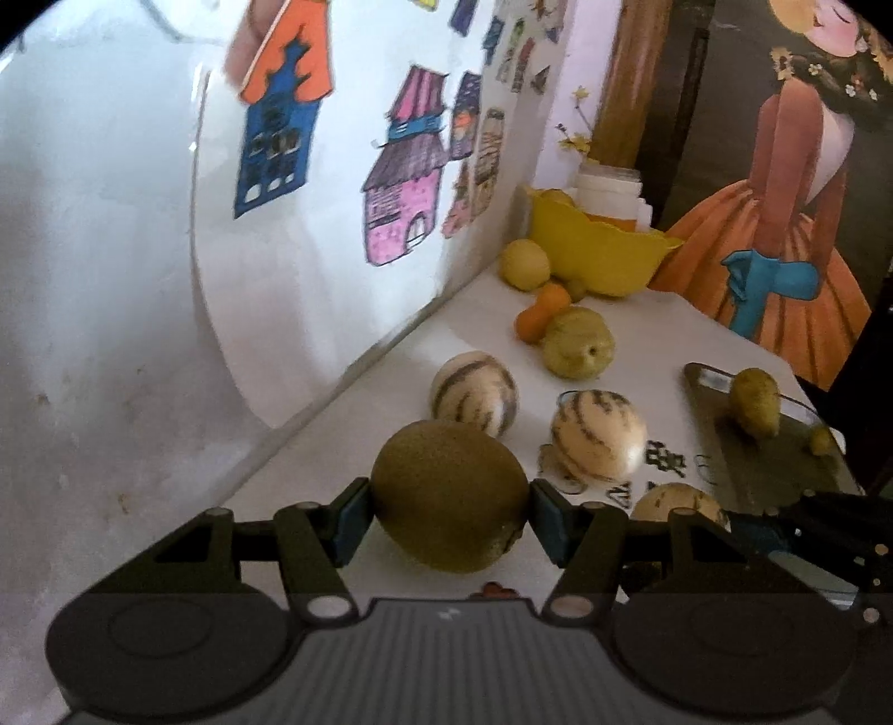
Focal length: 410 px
check: width of the brown round fruit at [451, 492] < 4.5 cm? Answer yes or no.
no
Work out whether the pale yellow round fruit at [525, 267] or the brown round fruit at [451, 492] is the more distant one.
the pale yellow round fruit
